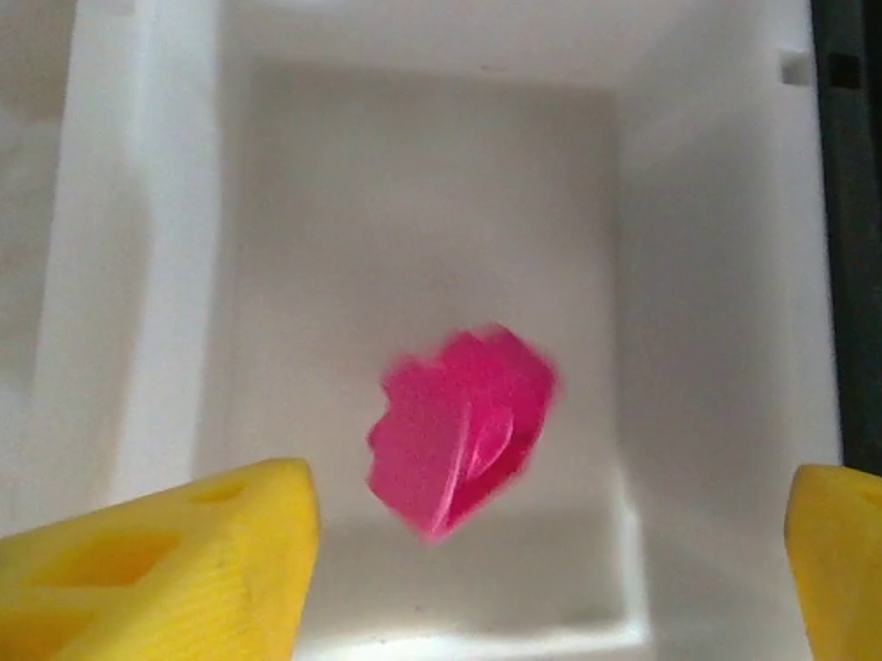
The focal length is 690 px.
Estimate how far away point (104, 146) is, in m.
0.10
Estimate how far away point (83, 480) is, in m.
0.09
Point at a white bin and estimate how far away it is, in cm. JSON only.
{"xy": [408, 88], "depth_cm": 18.5}
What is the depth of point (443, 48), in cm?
17.3
